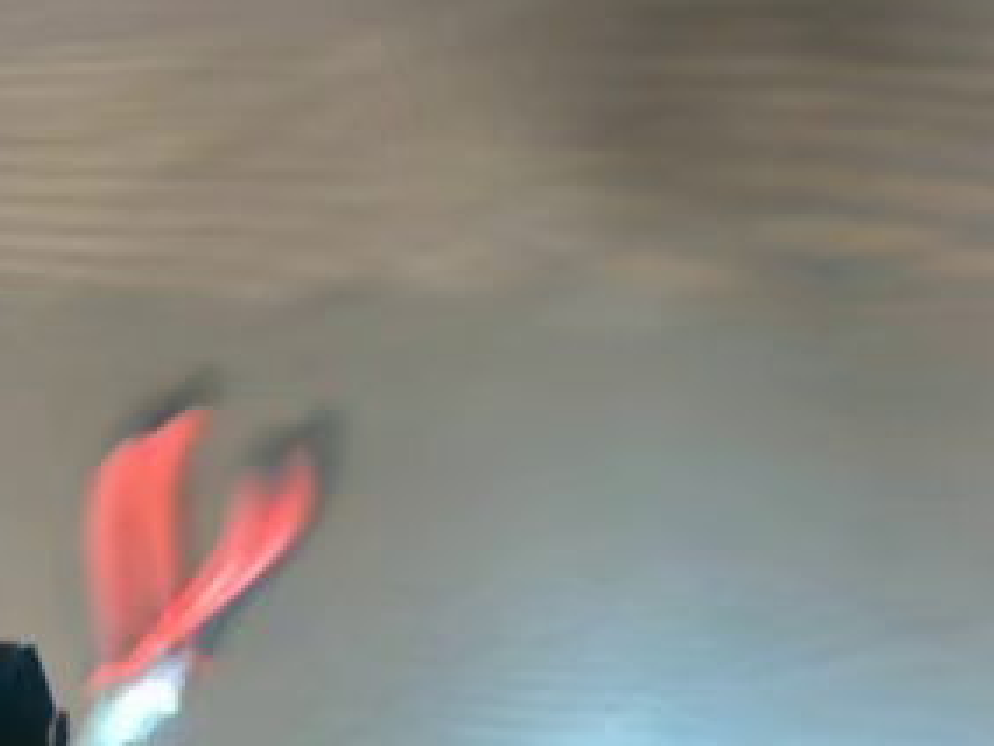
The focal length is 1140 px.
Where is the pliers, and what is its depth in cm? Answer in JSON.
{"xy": [159, 614], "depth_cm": 34.5}
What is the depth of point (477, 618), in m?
0.335
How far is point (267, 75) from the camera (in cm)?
36.3
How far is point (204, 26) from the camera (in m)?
0.367
